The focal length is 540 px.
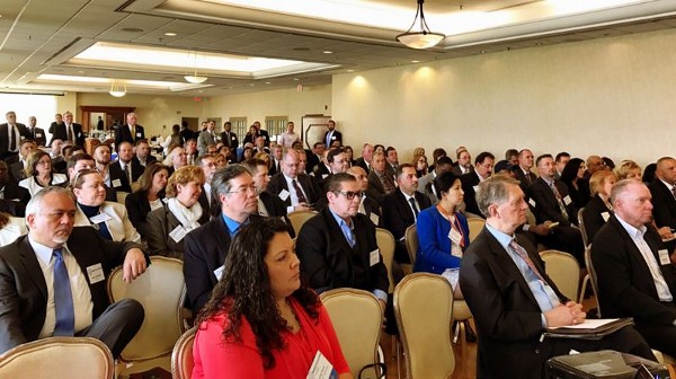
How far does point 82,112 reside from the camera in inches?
878

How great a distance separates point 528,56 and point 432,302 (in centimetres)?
860

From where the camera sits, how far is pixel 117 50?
45.7 feet

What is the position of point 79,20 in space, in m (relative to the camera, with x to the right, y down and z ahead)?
(-3.82, -2.49, 7.94)

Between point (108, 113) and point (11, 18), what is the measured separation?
52.0 feet

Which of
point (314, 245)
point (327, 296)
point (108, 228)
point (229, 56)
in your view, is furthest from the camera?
point (229, 56)

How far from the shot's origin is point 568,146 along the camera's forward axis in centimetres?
955

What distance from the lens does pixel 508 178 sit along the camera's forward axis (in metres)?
2.90

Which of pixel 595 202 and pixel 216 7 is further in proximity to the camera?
pixel 216 7

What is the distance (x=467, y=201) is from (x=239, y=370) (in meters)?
5.23

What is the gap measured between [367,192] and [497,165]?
3626 mm

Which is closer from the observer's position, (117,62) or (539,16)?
(539,16)

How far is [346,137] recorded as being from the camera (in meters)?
14.5

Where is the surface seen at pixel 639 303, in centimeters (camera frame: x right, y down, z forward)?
(169, 64, 301)

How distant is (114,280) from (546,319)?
2.14m

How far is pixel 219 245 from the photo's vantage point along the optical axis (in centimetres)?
287

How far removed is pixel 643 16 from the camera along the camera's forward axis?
7.32 m

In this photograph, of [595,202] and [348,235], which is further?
[595,202]

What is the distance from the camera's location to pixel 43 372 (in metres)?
1.75

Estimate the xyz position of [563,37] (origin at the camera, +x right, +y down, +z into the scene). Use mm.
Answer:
(3750, -2515, 8930)

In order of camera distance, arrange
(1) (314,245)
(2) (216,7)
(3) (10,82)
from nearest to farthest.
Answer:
1. (1) (314,245)
2. (2) (216,7)
3. (3) (10,82)

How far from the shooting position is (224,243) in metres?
2.88

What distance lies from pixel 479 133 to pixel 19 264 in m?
9.73
